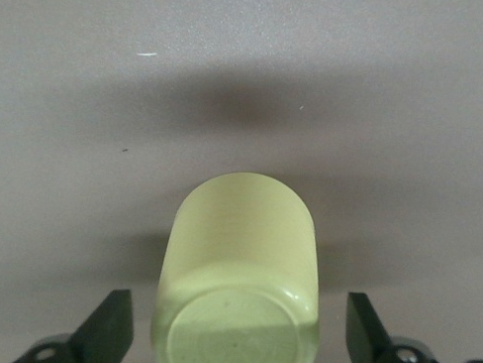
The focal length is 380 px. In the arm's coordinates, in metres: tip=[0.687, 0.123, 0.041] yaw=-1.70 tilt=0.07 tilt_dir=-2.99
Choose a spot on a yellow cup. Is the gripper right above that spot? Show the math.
Yellow cup: at (237, 292)
Going straight down, the gripper lands at: (243, 302)
Error right in the picture ≈ 0.000 m
Error up in the picture ≈ 0.027 m
Picture right, in the arm's axes = (cos(yaw), sin(yaw)) = (cos(-1.70), sin(-1.70)) = (-0.129, -0.992)
Picture up, in the arm's axes = (-sin(yaw), cos(yaw)) = (0.992, -0.129)
Move = error right × picture right + error up × picture up = 0.000 × (-0.129, -0.992) + 0.027 × (0.992, -0.129) = (0.027, -0.003) m
Target = tip + move = (0.687, 0.123) + (0.027, -0.003) = (0.714, 0.120) m
Length of the move = √(0.027² + (-0.003)²) = 0.027 m
Lined up (within 0.02 m)? 0.027 ≥ 0.02, so no
